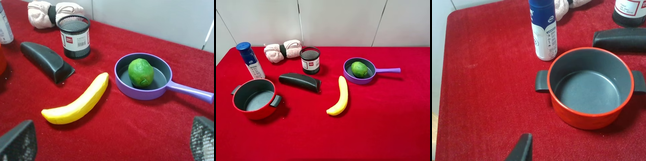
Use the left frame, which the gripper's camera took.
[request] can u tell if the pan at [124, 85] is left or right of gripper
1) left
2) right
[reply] 2) right
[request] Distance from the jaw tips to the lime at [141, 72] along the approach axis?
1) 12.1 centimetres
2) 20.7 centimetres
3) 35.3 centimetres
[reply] 3) 35.3 centimetres
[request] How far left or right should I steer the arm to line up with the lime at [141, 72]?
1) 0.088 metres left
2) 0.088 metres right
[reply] 2) 0.088 metres right
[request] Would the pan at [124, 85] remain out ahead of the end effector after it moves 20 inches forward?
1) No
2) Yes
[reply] 1) No
